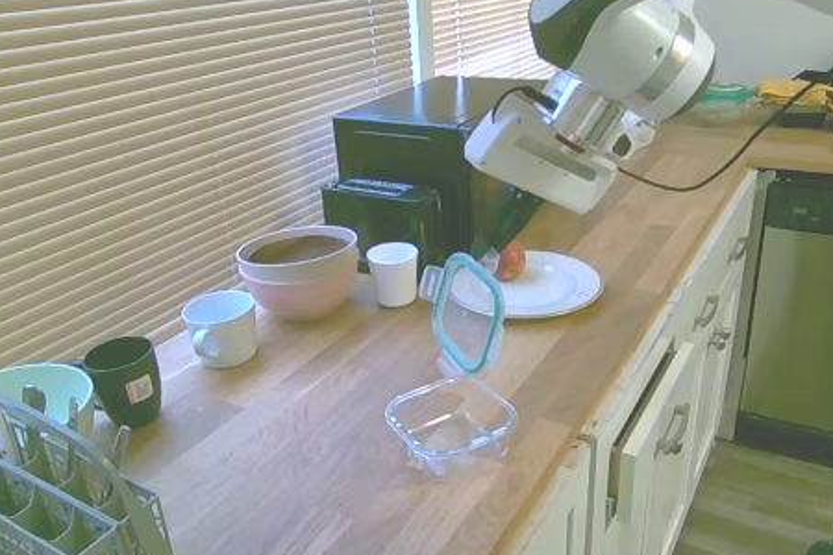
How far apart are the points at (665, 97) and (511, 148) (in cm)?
16.2
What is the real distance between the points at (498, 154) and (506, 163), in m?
0.017
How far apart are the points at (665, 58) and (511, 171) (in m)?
0.194
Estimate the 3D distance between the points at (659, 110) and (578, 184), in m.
0.171
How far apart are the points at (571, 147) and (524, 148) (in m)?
0.052
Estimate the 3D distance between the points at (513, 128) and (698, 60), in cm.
18.3
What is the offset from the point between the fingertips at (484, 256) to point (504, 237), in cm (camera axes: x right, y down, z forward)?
2.2, -2.0, -1.8
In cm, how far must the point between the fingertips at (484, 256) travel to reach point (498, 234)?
3.8
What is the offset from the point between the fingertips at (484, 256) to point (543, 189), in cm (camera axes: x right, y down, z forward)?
6.3, -7.1, -4.5
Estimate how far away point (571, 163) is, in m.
0.812
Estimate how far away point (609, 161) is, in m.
0.822
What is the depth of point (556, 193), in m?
0.824
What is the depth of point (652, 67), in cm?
64.1
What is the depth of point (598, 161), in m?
0.815
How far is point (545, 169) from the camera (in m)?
0.794
